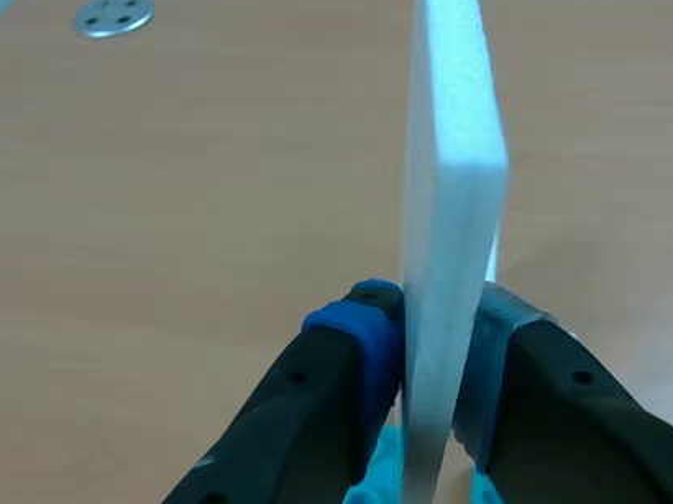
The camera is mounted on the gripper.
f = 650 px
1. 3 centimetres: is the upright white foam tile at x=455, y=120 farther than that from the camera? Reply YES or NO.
YES
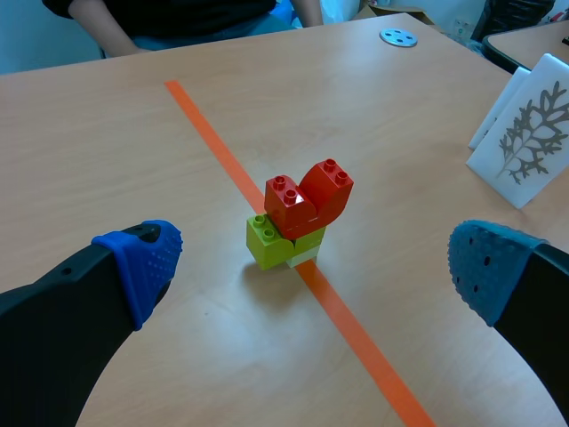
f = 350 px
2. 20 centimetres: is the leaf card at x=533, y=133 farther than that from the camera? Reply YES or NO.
YES
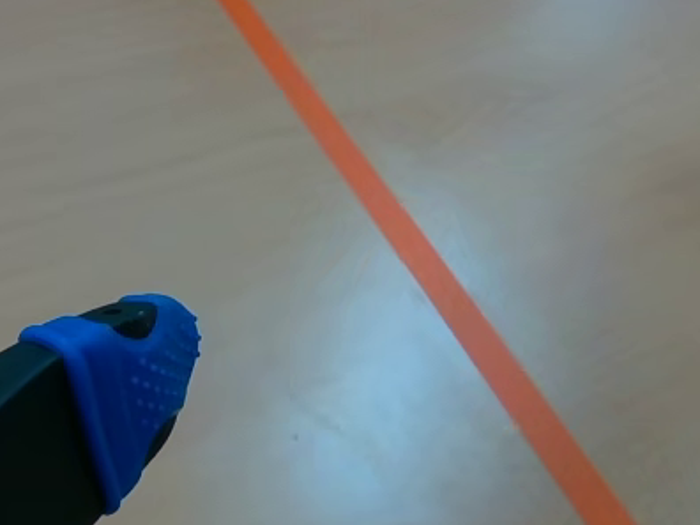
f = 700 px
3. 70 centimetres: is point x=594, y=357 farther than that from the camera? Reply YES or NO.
NO
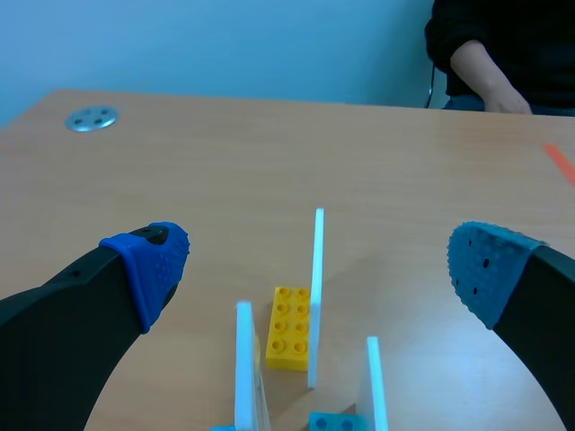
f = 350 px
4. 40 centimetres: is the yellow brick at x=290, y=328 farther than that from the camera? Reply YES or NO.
NO
